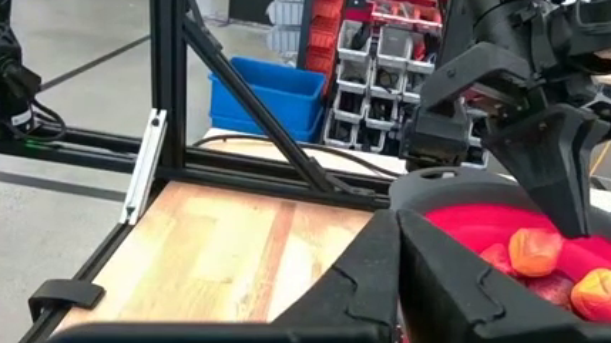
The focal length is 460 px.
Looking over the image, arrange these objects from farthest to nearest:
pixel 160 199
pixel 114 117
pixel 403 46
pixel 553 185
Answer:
pixel 114 117
pixel 403 46
pixel 160 199
pixel 553 185

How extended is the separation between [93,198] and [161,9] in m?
1.764

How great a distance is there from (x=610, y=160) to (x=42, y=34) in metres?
4.487

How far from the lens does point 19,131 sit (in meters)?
0.697

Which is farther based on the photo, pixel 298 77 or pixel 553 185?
pixel 298 77

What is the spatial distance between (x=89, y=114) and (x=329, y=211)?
251.5 centimetres

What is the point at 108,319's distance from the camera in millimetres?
460

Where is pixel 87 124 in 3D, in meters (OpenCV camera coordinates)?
(-1.204, -0.265, 2.674)

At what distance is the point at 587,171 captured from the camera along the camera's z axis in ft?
0.892

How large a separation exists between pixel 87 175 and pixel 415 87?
1.624 metres

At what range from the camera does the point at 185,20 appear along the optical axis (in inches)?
22.39

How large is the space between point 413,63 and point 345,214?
1.638 meters

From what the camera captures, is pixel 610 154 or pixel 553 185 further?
pixel 610 154

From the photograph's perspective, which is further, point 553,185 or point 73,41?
point 73,41

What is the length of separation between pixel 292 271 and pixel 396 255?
18.59 inches

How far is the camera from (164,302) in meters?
0.485

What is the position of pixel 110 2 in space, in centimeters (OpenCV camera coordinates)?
(-204.9, -179.4, 498.9)

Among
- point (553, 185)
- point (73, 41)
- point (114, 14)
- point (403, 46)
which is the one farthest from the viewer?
point (114, 14)

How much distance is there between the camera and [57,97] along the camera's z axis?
115.39 inches

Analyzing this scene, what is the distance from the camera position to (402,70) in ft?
7.109

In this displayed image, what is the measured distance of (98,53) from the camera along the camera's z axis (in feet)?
11.919

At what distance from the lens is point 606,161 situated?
3.101 m

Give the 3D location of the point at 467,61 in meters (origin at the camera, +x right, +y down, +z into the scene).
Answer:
(0.089, -0.060, 0.243)
